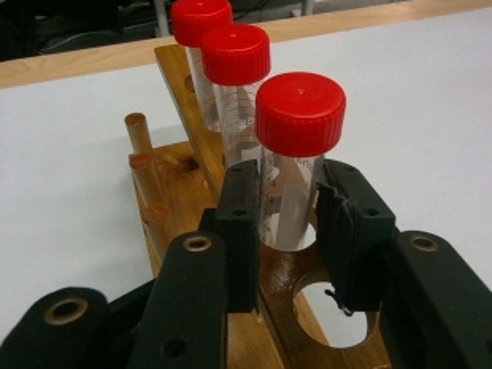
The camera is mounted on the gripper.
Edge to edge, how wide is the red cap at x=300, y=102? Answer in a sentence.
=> Width-wise, the red cap at x=300, y=102 comes in at 1.8 centimetres.
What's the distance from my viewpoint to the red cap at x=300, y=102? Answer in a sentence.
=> Along the camera's viewing axis, the red cap at x=300, y=102 is 7.0 centimetres out.
